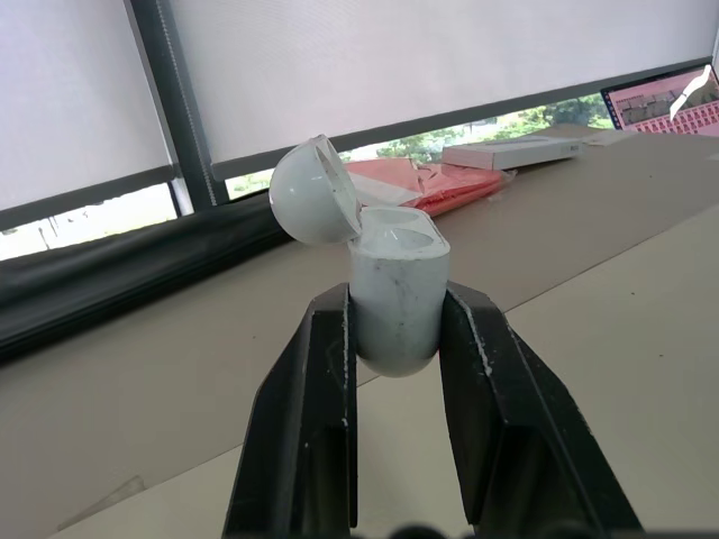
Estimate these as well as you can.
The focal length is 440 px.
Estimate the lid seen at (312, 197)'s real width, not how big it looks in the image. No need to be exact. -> 17 millimetres
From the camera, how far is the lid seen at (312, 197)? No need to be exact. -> 80 millimetres
